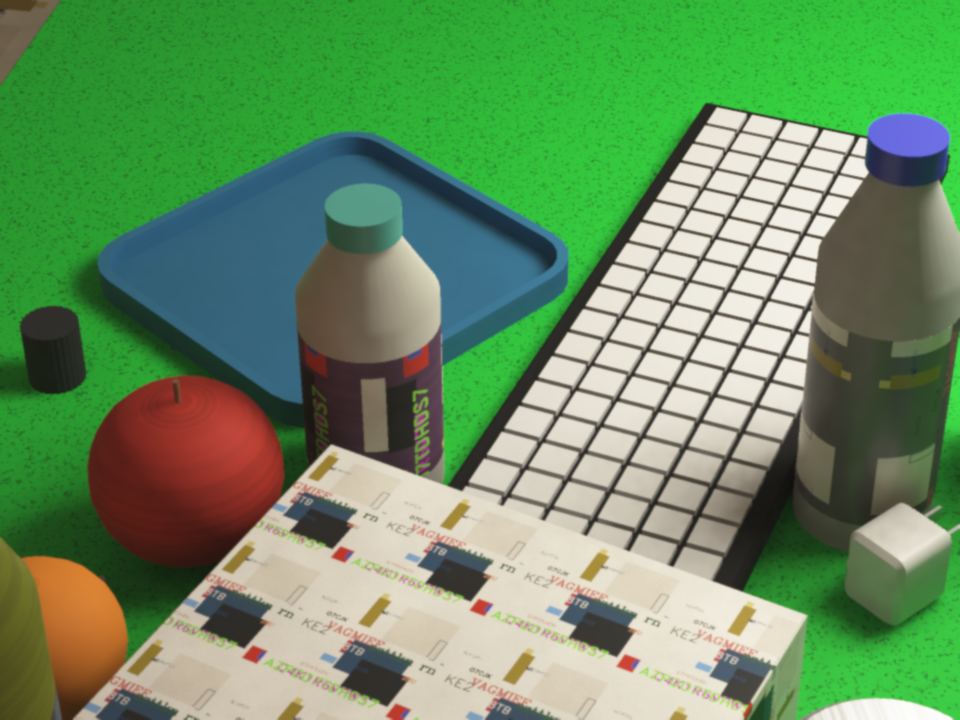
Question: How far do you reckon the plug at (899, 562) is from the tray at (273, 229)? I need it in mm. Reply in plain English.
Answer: 381 mm

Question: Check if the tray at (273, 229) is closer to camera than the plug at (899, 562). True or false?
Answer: False

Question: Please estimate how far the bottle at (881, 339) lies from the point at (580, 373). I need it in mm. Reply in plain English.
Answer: I'd say 173 mm.

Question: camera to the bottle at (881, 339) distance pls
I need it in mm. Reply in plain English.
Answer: Approximately 845 mm.

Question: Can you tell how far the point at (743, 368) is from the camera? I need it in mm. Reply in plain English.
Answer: I'd say 981 mm.

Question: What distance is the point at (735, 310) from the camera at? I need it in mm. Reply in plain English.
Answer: The depth is 1015 mm.

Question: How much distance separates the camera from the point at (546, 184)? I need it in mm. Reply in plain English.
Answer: It's about 1130 mm away.

